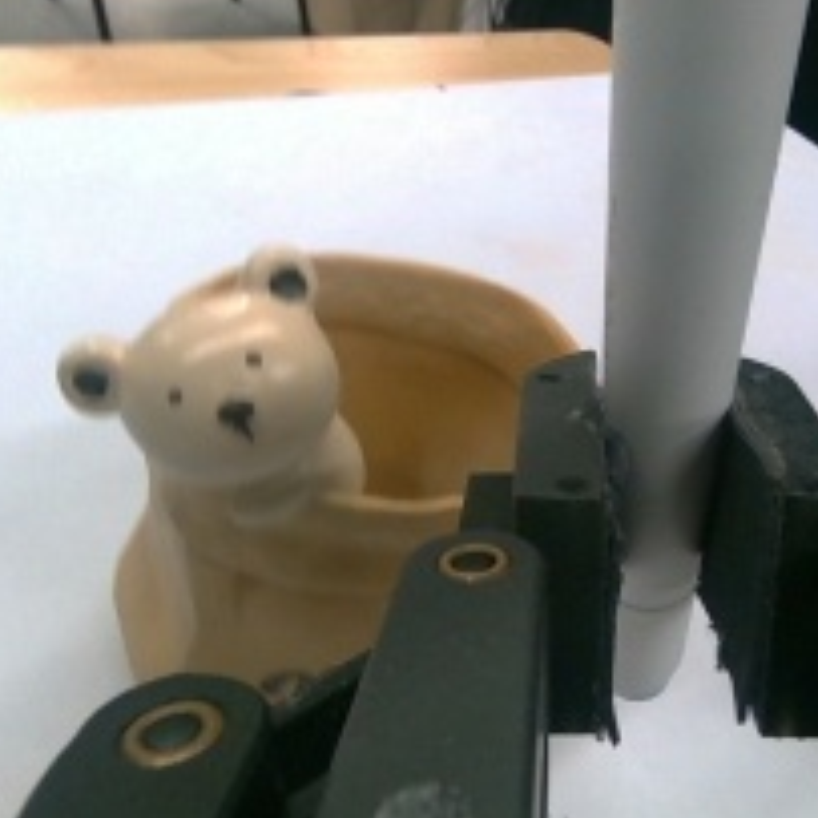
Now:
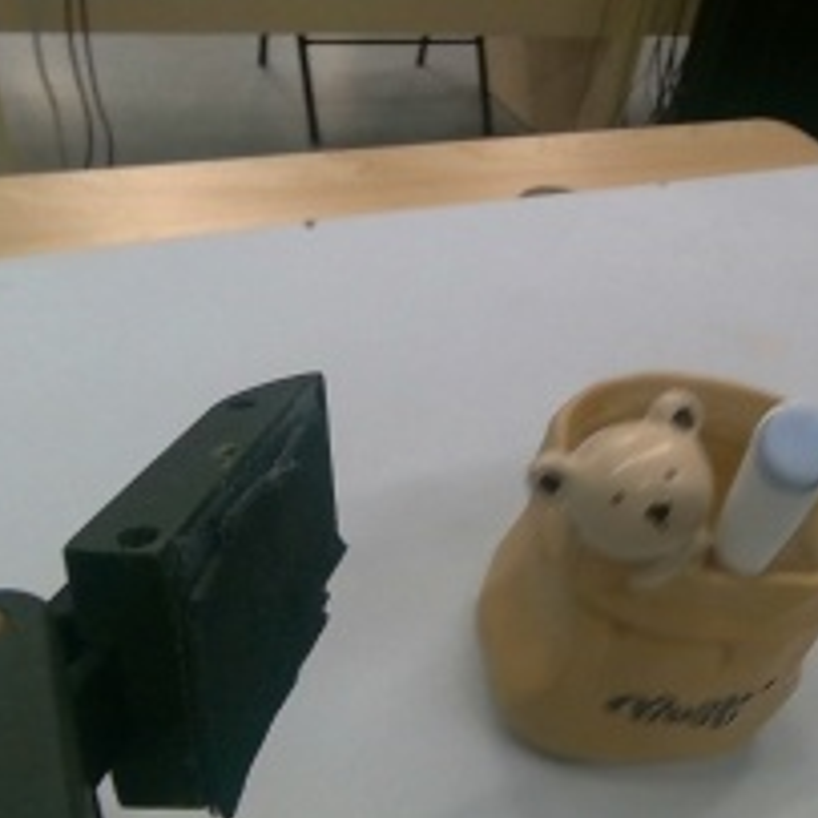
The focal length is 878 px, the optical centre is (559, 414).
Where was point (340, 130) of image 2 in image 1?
hidden
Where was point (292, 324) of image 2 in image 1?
out of view
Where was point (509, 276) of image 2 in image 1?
[240, 181]
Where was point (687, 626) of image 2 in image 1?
[334, 575]
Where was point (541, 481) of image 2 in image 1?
[78, 380]
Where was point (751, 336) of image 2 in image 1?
[528, 247]
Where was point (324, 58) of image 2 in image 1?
out of view
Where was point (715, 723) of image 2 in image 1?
hidden
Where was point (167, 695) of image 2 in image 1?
on the gripper
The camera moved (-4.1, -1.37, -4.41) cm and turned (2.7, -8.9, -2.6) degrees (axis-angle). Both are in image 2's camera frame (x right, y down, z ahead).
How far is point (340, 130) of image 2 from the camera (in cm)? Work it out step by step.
Same point in image 1: hidden, so can't triangulate
Estimated depth ≈ 193.9 cm
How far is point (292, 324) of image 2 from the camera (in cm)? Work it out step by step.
Same point in image 1: out of view, so can't triangulate
Estimated depth ≈ 33.2 cm
